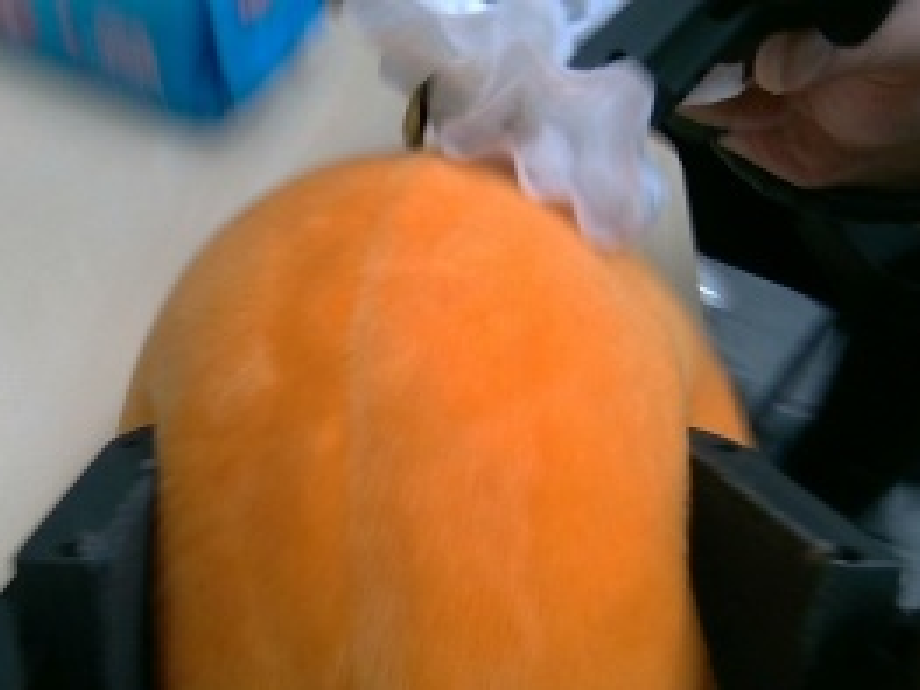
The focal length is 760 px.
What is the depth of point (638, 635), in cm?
7.4
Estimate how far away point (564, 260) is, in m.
0.089
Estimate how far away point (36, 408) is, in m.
0.201
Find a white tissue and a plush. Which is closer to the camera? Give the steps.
White tissue: pixel (533, 113), depth ≈ 11.1 cm
Plush: pixel (428, 376), depth ≈ 7.7 cm
Comparison: 7.7 < 11.1
Answer: plush
